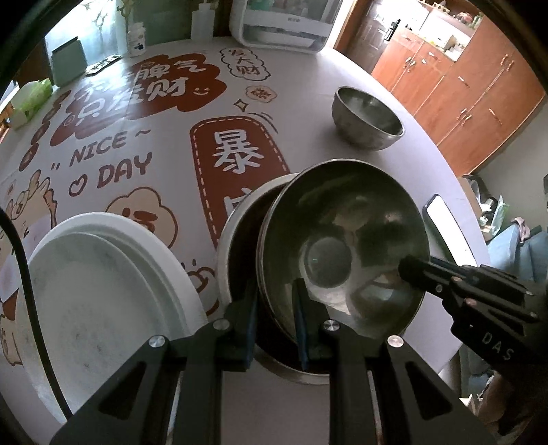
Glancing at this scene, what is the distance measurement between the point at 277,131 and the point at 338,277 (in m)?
0.193

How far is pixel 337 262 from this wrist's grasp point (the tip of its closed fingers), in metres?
0.054

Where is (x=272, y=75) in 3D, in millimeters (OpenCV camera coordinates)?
(0, -297, 317)

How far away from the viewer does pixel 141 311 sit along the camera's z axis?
0.446 feet

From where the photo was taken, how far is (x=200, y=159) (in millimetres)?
205

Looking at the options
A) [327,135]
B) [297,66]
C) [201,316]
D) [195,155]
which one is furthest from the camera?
[297,66]

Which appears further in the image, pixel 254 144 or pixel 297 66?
pixel 297 66

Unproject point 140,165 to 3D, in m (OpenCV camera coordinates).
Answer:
(-0.143, -0.072, 0.187)

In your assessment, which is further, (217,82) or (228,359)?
(217,82)

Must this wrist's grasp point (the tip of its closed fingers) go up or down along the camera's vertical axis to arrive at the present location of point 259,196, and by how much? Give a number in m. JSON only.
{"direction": "up", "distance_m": 0.057}

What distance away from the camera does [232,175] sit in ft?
0.671

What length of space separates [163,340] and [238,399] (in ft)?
0.356

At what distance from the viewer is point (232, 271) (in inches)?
4.54

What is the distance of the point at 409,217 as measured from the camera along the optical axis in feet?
0.421

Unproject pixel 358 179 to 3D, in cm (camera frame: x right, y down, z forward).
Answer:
(5.8, -3.6, 13.1)

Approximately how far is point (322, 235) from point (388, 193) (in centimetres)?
5.8

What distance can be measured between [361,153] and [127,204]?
296 mm

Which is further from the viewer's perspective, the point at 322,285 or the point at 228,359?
the point at 322,285

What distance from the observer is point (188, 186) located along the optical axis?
0.622ft

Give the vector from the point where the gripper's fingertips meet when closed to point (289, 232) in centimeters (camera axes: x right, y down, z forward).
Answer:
(1.1, -3.5, 0.4)

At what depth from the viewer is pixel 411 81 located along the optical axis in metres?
1.183

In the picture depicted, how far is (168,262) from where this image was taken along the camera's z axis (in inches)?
5.48

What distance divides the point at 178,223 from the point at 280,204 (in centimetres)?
10.5

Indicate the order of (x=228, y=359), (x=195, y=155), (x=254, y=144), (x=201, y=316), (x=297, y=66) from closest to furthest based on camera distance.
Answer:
(x=228, y=359) → (x=201, y=316) → (x=195, y=155) → (x=254, y=144) → (x=297, y=66)

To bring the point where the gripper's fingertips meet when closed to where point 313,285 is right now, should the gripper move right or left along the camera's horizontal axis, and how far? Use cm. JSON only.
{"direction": "right", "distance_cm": 2.9}

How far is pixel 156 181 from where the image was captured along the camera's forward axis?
0.184 meters

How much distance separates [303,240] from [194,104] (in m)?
0.247
